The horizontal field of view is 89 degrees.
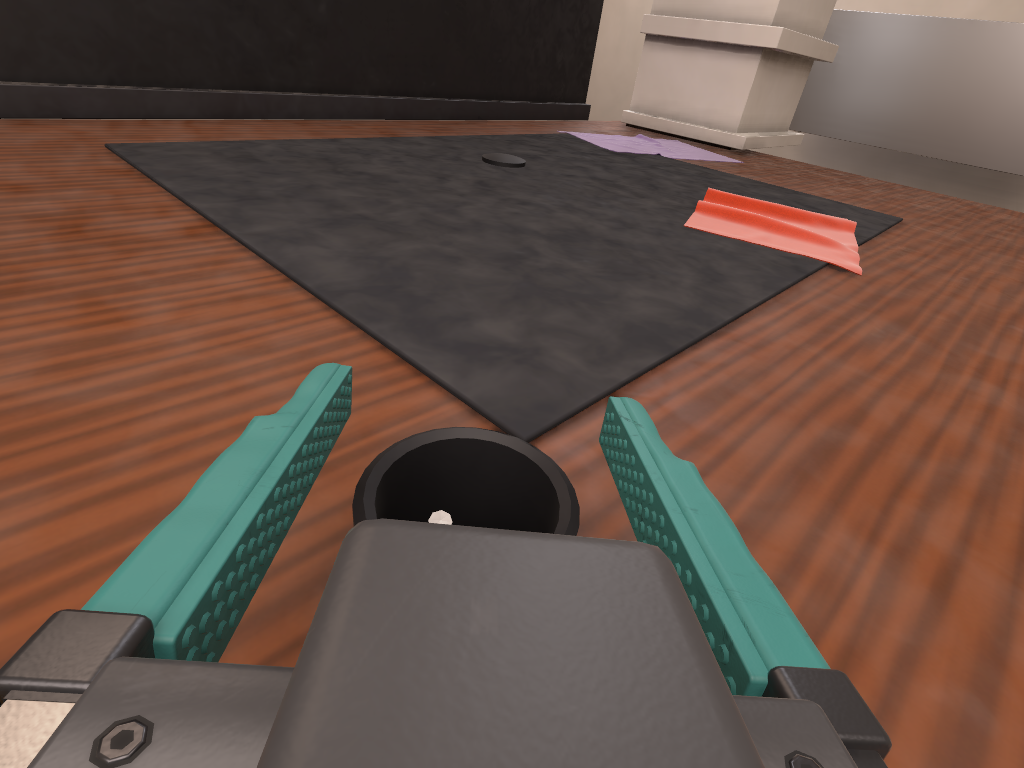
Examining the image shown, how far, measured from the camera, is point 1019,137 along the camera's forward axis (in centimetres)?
169.0

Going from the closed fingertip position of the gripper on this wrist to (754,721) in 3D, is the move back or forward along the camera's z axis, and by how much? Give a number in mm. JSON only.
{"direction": "back", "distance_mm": 109}

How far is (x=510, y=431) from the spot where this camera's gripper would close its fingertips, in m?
0.094

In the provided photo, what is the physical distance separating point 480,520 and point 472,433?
0.040 m

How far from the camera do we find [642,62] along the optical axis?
140.4 cm

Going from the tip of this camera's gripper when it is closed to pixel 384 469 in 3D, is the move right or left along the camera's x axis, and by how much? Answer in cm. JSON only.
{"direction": "left", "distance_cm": 2.9}

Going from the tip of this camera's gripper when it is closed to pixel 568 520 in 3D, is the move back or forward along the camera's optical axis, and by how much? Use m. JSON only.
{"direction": "back", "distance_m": 0.019}

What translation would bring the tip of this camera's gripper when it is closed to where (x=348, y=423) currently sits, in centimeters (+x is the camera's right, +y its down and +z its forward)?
(-7.0, 1.3, 8.7)

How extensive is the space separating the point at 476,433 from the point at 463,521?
4.2 centimetres

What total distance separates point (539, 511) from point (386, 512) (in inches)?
1.97

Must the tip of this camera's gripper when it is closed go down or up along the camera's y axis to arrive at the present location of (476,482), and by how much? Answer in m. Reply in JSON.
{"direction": "down", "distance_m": 0.029}

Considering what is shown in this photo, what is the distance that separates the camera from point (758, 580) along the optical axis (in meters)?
0.096

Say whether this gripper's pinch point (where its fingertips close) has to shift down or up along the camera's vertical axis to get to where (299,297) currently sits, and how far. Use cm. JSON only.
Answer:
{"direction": "up", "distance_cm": 6.6}

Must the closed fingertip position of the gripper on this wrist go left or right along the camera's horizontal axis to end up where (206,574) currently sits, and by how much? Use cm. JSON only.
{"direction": "left", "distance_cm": 3.7}

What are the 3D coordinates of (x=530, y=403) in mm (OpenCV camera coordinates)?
(10, 10, 280)

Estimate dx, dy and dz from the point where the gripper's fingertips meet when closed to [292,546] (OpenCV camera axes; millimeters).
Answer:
(-71, 53, 25)

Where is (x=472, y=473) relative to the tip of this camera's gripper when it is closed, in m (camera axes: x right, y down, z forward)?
(-0.004, 0.025, 0.017)

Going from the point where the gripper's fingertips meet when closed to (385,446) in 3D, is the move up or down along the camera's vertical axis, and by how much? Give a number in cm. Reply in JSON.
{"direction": "down", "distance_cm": 2.3}

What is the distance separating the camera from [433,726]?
0.032 m

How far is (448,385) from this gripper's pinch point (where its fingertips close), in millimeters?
120
